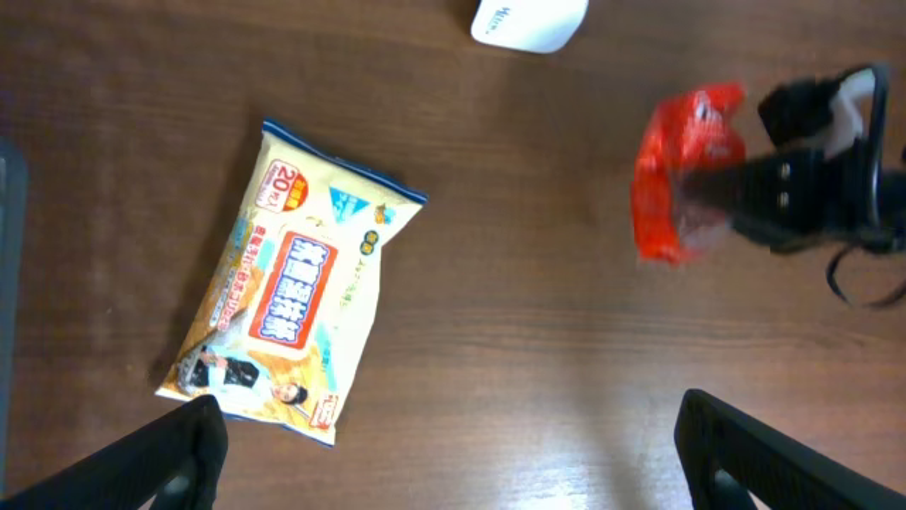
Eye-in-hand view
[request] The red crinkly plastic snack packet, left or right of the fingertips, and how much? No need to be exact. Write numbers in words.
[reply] one hundred seventy-eight millimetres to the right
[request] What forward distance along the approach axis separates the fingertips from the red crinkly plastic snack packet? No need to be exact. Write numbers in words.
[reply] two hundred seventy-five millimetres
